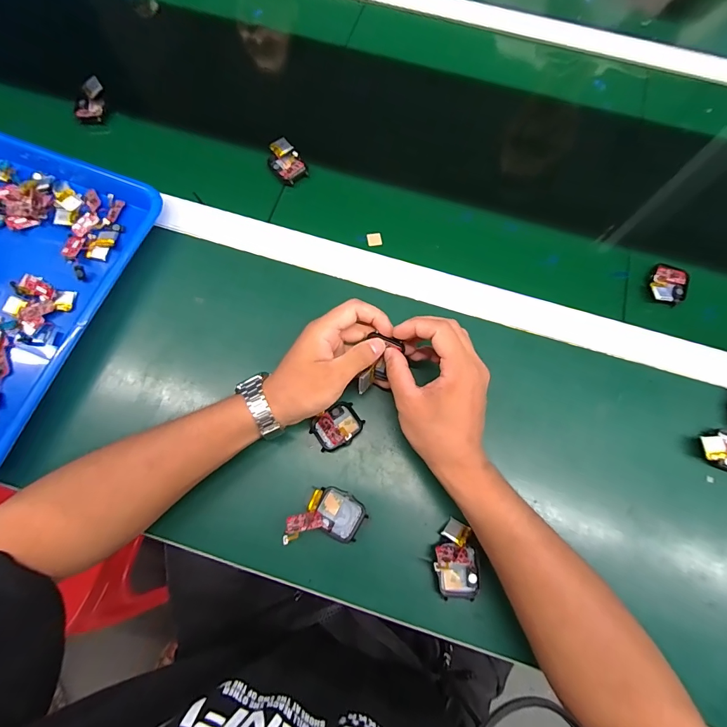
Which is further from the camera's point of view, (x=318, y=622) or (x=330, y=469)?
(x=318, y=622)

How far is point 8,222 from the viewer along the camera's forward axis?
0.41 metres

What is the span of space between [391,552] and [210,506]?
17.0cm

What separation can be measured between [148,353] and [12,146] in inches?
11.96

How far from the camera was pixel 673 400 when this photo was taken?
1.273 ft

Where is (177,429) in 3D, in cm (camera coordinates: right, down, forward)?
(-15.3, 5.4, 31.4)

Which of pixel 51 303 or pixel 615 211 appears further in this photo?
pixel 615 211

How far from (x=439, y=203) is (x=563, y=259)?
0.520 feet

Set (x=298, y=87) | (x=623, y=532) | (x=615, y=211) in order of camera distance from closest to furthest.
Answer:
(x=623, y=532)
(x=615, y=211)
(x=298, y=87)

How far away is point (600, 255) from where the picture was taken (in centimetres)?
43.8

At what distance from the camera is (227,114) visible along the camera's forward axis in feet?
3.86

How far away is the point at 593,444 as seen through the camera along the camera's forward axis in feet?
1.24

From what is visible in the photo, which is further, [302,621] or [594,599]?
[302,621]

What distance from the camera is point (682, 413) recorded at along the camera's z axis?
0.38 m

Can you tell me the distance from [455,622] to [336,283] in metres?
0.34

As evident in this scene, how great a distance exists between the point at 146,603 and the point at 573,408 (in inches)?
32.18

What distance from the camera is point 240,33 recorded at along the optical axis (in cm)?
98.1

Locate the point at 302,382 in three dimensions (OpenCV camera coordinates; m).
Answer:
(-0.049, 0.015, 0.311)

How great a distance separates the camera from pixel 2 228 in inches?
16.32

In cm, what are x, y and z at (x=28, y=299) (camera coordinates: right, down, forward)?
(-34.0, -6.6, 38.9)

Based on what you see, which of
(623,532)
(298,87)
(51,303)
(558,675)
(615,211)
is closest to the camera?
(558,675)

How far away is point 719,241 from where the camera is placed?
0.85 m

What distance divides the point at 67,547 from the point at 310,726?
21.9cm
